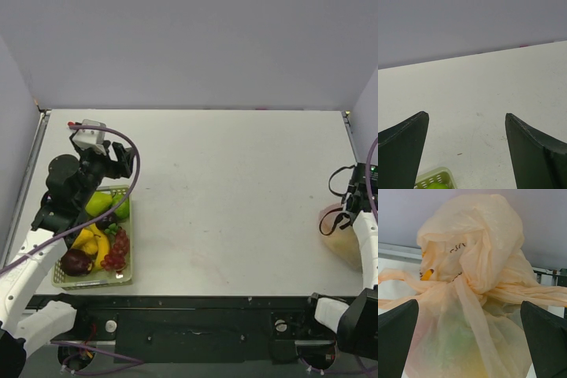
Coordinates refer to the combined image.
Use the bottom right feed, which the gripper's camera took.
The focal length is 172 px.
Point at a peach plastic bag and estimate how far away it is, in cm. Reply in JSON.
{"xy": [476, 247], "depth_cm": 19.2}
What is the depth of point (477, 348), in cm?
19.2
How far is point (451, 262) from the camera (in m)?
0.234
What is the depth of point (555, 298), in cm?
22.2
